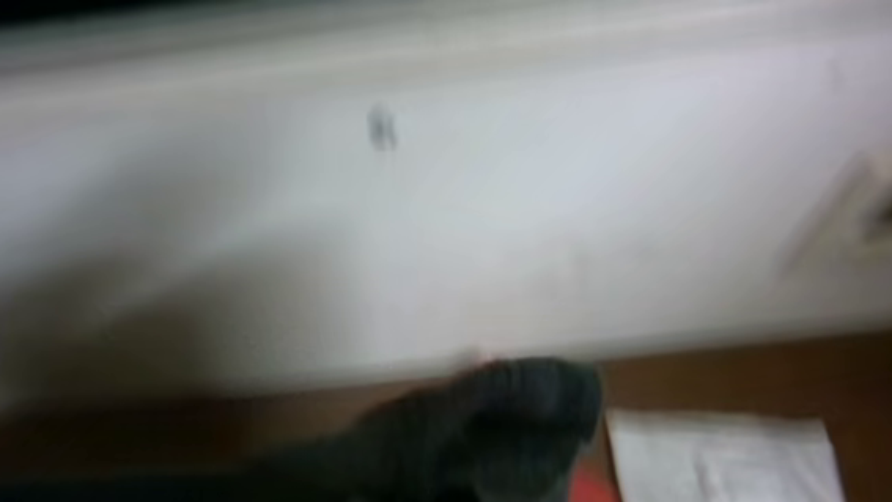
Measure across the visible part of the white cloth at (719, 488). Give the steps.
True size ≈ 20.1 cm
Edges: (620, 488), (840, 488)
Size in pixels = 840 - 620 = 220 px
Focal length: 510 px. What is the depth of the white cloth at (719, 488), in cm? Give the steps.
Depth = focal length × true size / size in pixels = 510 × 20.1 / 220 = 46.6 cm
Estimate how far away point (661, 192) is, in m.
0.387
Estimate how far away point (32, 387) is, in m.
0.568
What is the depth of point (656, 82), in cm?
30.7
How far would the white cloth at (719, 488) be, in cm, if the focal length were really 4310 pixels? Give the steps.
Depth = focal length × true size / size in pixels = 4310 × 20.1 / 220 = 393.8 cm
